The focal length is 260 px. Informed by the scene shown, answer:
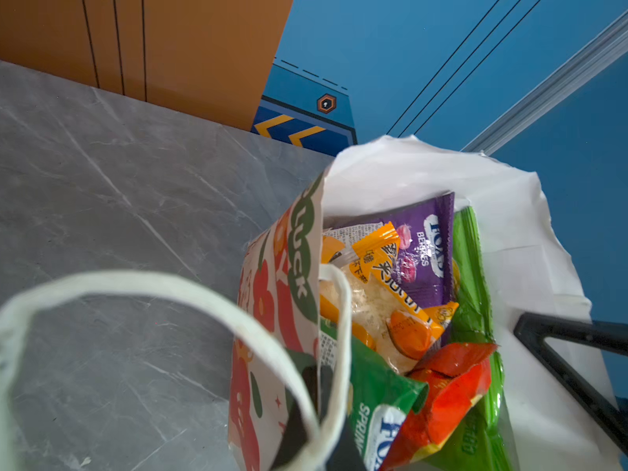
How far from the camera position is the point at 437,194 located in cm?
19.6

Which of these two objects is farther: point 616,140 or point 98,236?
point 616,140

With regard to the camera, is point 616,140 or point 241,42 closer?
point 241,42

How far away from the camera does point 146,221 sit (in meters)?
0.405

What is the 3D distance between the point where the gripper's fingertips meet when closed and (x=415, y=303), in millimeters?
99

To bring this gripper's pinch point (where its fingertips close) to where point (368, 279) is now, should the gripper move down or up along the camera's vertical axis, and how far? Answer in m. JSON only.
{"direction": "up", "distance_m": 0.023}

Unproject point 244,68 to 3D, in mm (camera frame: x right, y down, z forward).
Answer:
(-129, -291, 488)

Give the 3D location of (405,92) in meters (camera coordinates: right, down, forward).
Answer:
(0.202, -0.296, 0.574)

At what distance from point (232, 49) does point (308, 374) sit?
1.728 ft

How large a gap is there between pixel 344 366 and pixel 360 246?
0.325 feet

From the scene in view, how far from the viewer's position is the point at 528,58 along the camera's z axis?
541 millimetres

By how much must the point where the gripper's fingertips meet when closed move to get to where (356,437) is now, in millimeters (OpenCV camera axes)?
(18, 33, 22)

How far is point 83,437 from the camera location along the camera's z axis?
0.928 feet

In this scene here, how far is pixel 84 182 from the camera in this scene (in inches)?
15.31

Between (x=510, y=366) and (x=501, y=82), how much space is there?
0.648m

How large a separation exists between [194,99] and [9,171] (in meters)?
0.295

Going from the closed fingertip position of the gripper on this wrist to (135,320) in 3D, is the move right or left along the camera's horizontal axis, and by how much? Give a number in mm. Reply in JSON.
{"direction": "left", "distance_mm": 230}

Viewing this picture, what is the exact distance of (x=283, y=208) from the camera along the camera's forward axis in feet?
1.749

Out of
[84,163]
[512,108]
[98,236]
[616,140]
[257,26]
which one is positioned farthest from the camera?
[512,108]

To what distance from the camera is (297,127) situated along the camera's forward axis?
0.615 metres

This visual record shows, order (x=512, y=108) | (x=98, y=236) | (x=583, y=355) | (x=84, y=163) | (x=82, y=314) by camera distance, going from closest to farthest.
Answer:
(x=583, y=355), (x=82, y=314), (x=98, y=236), (x=84, y=163), (x=512, y=108)

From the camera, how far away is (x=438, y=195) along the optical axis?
0.196 meters

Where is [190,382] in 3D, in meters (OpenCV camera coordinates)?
(-0.157, 0.175, 0.343)

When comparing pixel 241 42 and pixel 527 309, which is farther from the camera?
pixel 241 42

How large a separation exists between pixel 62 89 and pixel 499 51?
2.641 feet

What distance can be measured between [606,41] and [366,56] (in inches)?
19.25

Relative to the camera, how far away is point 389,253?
0.181 m
